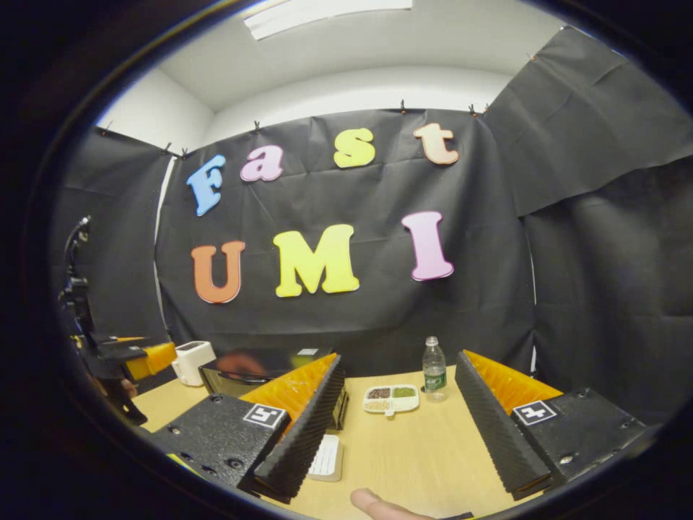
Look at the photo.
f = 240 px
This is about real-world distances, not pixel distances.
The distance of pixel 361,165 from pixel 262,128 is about 62 cm.
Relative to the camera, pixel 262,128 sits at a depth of 101 cm.
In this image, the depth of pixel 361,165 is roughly 98 cm.
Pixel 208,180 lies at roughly 98 cm from the camera.
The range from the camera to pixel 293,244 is 97 cm.
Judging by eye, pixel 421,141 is 94 cm from the camera.
